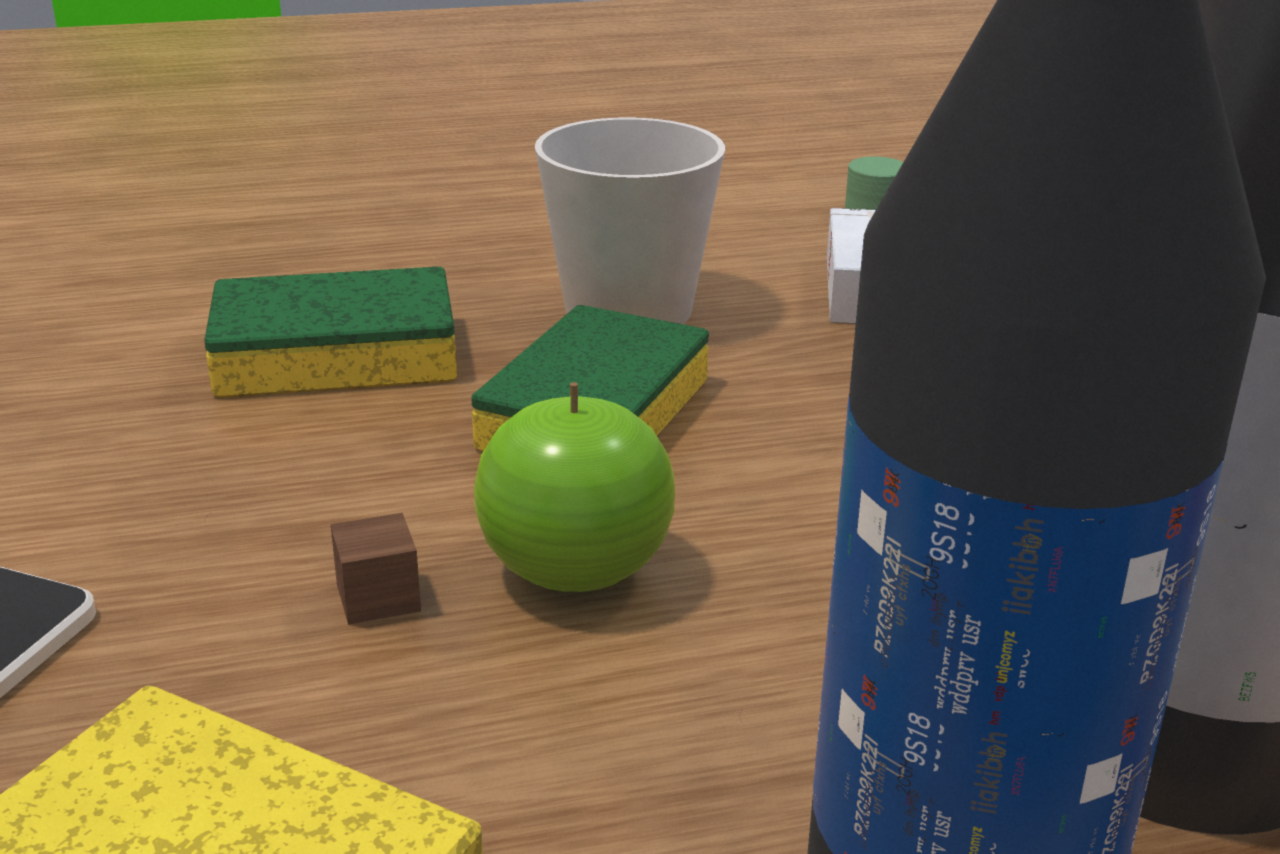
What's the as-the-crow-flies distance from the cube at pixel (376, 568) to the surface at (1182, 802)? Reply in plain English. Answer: 10.0 inches or so.
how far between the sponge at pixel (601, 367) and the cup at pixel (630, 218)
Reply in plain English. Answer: Estimated: 3.3 inches.
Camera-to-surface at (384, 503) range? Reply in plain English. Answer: About 21.8 inches.
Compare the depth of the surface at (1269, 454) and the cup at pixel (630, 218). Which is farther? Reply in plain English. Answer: The cup at pixel (630, 218) is the more distant one.
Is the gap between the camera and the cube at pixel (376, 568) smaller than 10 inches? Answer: no
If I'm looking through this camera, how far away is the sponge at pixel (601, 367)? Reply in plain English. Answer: Looks like 23.6 inches.
